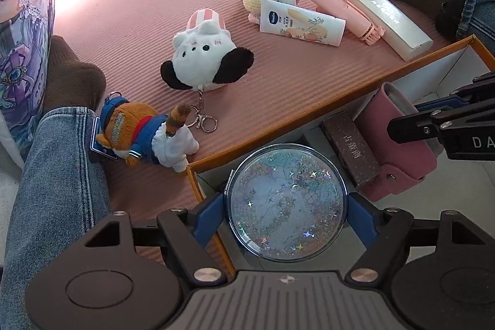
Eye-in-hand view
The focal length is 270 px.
To reach the glitter disc starting at the panda plush, which would be the wrong way to move in the image, left or right?
Answer: left
Tapping the glitter disc on its left side as the camera sees it: will that move the glitter disc away from the panda plush?
Answer: yes
Suppose the gripper picks items starting from the bottom of the frame and working up. Which of the white tube or the glitter disc does it pick second?
Answer: the white tube
Pulled directly away from the camera, would the white tube lead the way ahead of the glitter disc?
Answer: yes
